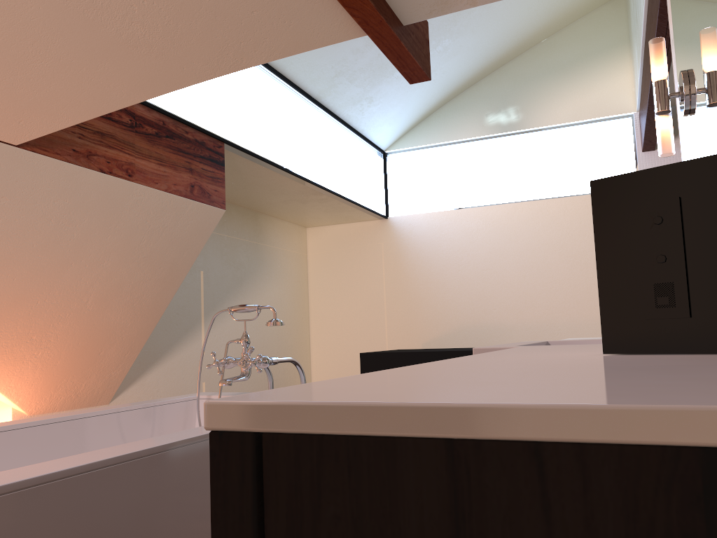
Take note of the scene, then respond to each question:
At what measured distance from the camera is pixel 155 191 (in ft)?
8.93

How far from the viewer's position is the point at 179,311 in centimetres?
402

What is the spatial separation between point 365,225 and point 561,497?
5387 mm

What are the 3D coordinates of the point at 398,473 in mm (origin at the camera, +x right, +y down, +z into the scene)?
(14, 62, 213)

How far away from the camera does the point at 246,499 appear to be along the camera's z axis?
24cm

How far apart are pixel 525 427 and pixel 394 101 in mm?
4960

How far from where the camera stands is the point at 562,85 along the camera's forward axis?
4.99m

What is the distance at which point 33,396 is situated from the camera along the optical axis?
2909 millimetres

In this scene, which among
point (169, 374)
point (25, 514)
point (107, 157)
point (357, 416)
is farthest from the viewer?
point (169, 374)

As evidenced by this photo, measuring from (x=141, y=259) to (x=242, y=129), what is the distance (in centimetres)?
102

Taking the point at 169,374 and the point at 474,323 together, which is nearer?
the point at 169,374

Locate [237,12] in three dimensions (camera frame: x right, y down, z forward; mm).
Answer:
(-404, -938, 2073)

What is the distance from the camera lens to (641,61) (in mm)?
3878

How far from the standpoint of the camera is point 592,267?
4.76 m

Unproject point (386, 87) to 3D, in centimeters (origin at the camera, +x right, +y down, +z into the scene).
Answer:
(21, -155, 466)

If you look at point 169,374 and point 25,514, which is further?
point 169,374

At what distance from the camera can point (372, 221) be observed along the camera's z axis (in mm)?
5513

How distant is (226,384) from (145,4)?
125cm

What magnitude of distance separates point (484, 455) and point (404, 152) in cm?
545

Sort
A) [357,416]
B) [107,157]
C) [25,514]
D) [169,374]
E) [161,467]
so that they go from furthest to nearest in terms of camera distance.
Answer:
[169,374] → [107,157] → [161,467] → [25,514] → [357,416]

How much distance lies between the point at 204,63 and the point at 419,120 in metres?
3.42

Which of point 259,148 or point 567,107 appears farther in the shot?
point 567,107

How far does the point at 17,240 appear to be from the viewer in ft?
7.59
